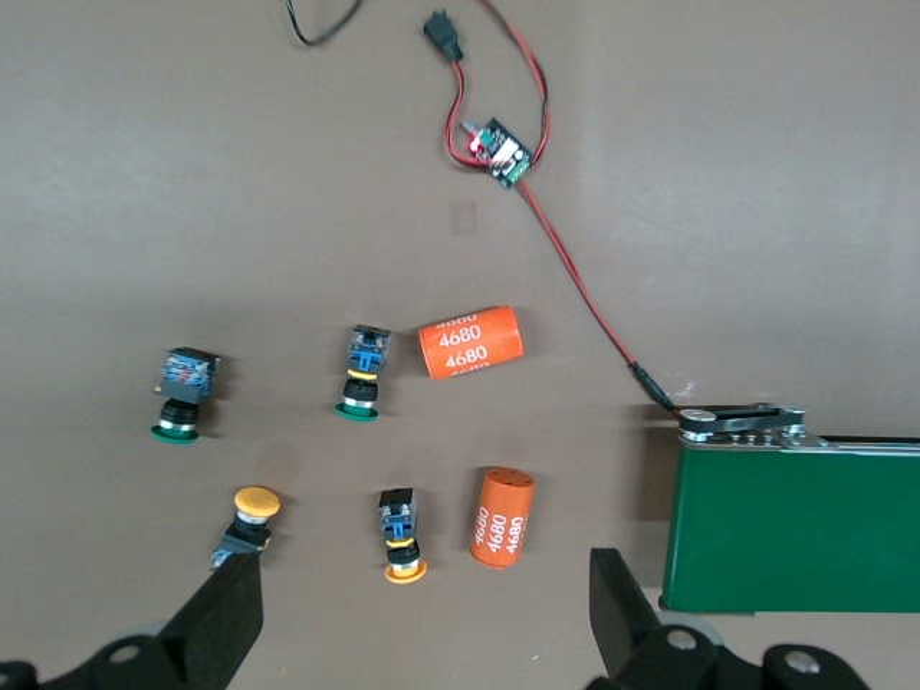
Input: Width of the orange cylinder at x=506, y=499 please.
Output: 0.043 meters
Input: Whats the length of the orange cylinder at x=506, y=499
Output: 0.088 meters
Input: I'd like the distance from the camera to the yellow-capped button at x=256, y=502.
Output: 0.493 meters
Input: What distance separates the orange cylinder at x=506, y=499 from the yellow-capped button at x=256, y=502?
Output: 0.222 meters
